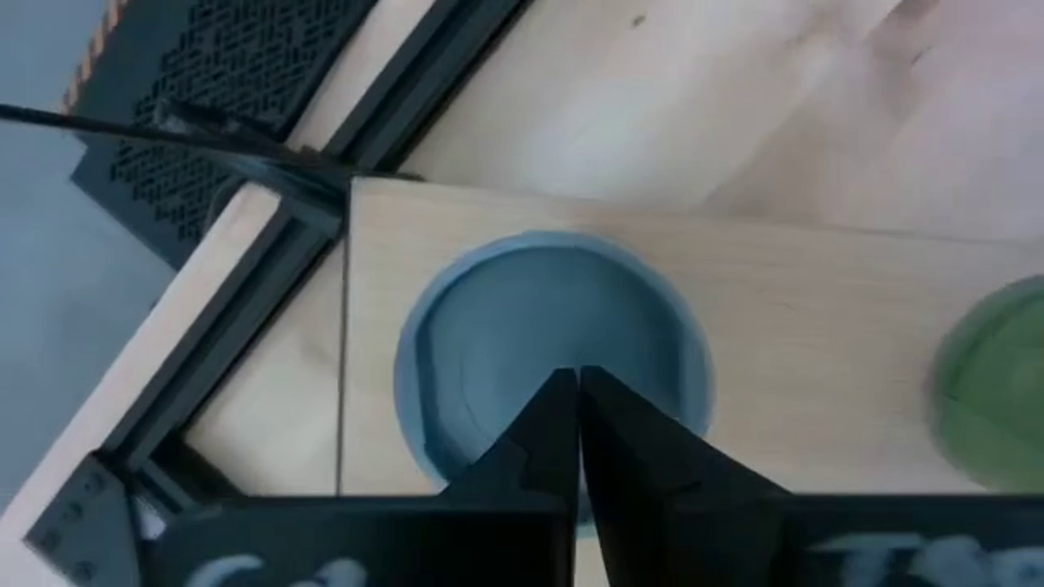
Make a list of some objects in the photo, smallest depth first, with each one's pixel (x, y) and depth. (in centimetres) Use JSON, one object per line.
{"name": "blue plate", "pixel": [475, 346], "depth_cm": 11.8}
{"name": "green plate", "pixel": [989, 372], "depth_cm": 14.6}
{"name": "wooden board", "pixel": [822, 343], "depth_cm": 15.1}
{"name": "black metal frame", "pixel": [90, 529], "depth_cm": 22.4}

